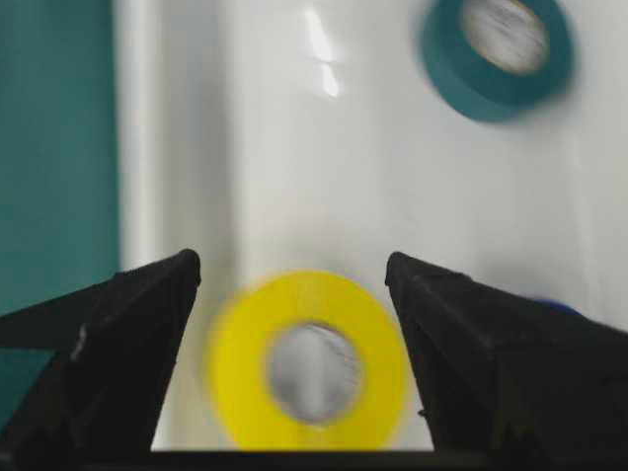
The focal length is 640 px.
[request] Which is the more distant of point (294, 116) and point (541, 443)? Return JSON.
[reply] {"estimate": "point (294, 116)"}
[request] Which is the more distant of point (626, 62) and point (198, 297)? Return JSON.
[reply] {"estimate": "point (626, 62)"}
[request] Which is the more distant of point (448, 62) and point (464, 431)? Return JSON.
[reply] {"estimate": "point (448, 62)"}
[request] In this photo, does point (304, 100) lie less than 20 cm from the point the shot was taken from? Return JSON.
[reply] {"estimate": false}
[request] If you measured straight from point (464, 431) to point (198, 297) with a ruler, what would you get (centimeters)? Return JSON.
[reply] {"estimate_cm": 15.0}
